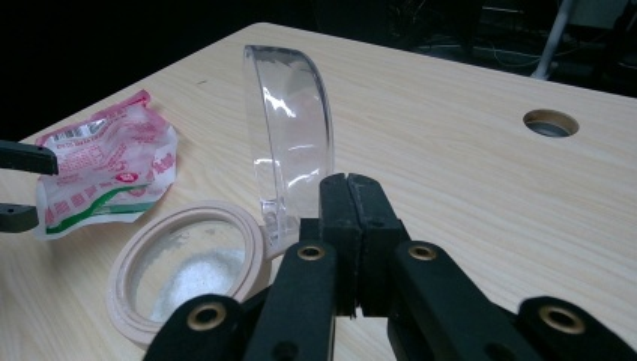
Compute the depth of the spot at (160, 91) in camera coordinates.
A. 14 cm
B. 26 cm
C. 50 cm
C
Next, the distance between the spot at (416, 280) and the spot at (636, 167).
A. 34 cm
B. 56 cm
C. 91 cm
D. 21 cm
A
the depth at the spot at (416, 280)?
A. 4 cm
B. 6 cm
B
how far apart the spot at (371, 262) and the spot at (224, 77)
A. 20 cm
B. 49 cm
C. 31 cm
B
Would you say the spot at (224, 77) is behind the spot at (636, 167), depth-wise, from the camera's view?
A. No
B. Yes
B
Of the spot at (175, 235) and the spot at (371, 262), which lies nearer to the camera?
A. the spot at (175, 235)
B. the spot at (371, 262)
B
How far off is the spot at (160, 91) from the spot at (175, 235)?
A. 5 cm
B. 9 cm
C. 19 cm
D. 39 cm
D
